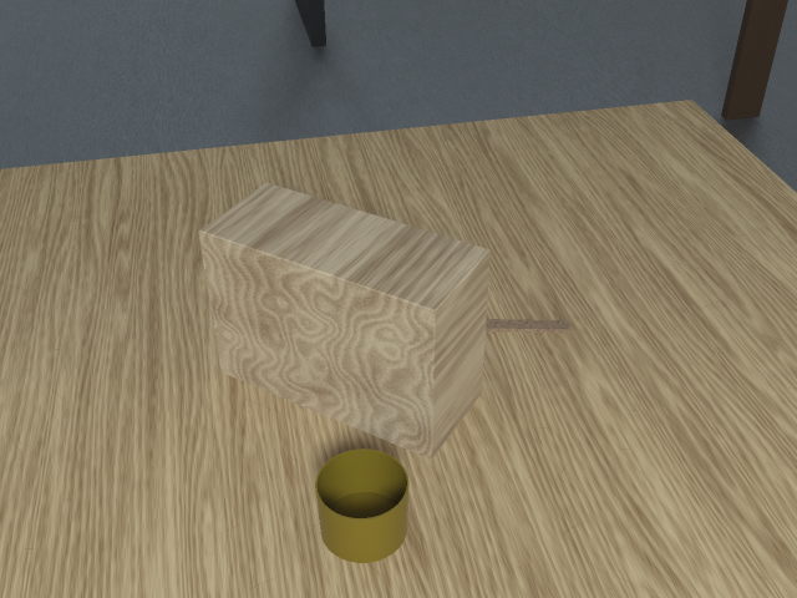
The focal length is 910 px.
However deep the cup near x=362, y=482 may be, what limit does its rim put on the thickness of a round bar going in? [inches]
2

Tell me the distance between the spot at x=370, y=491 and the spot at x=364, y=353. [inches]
4

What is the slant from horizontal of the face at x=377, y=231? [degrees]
0

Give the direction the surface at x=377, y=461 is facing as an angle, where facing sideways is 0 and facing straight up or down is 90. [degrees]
1

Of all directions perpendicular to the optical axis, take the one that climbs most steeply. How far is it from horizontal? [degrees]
53

